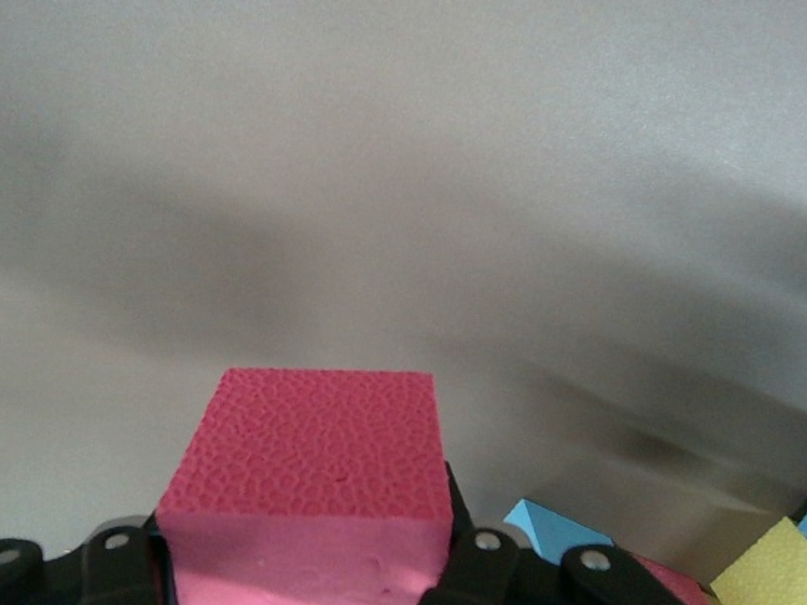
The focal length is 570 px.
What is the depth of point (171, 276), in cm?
26.6
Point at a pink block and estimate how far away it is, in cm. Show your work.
Pixel: (307, 514)
Edge pixels: (160, 503), (449, 503)
Apparent span = 449 - 160 = 289 px
True span ≈ 5.9 cm
Depth = focal length × true span / apparent span = 570 × 5.9 / 289 = 11.6 cm
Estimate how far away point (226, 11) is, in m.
0.222
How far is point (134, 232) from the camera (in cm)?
25.8
